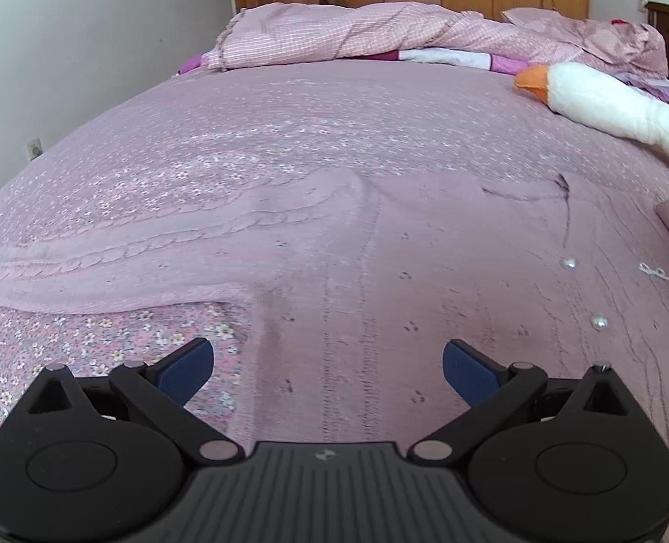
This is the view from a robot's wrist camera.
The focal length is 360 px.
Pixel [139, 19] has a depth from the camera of 72.8 inches.
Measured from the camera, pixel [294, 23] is 37.8 inches away.
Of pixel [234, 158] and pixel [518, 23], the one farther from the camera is pixel [518, 23].
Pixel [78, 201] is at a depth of 15.5 inches.
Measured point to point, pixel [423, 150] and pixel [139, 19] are 103.6 inches apart.
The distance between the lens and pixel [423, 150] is 17.3 inches.
